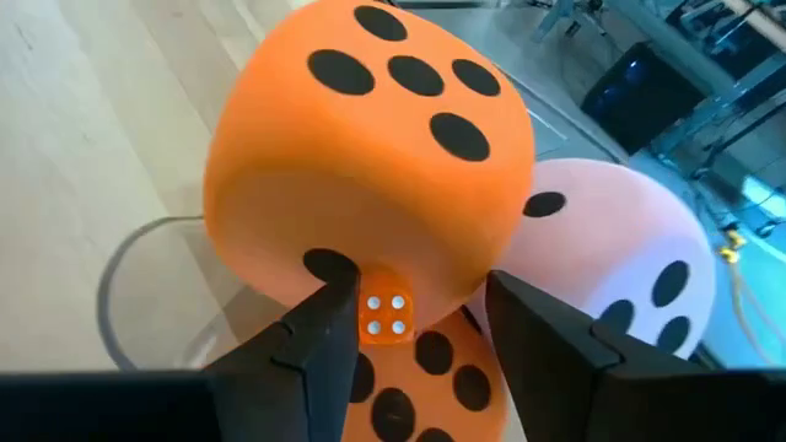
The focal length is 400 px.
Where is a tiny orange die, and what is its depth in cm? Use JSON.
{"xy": [387, 312], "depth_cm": 10.3}
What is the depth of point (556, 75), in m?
2.701
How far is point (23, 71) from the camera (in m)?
0.243
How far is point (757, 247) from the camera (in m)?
2.434
